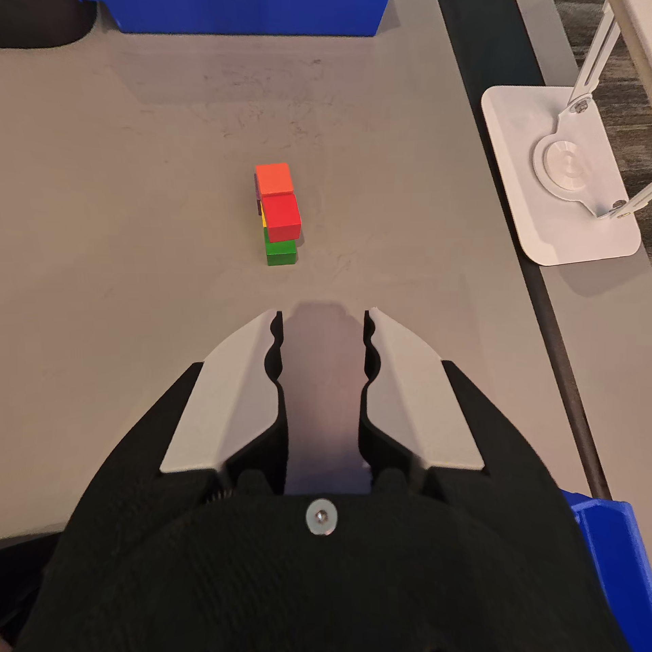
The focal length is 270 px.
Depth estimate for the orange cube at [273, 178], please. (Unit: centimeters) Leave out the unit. 21.2
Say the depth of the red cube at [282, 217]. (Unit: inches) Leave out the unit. 8.2
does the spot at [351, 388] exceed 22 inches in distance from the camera Nope
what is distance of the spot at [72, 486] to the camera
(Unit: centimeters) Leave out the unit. 20.0
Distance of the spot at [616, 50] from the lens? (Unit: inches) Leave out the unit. 59.7
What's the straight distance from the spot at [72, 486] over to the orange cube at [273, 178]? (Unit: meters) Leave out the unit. 0.273
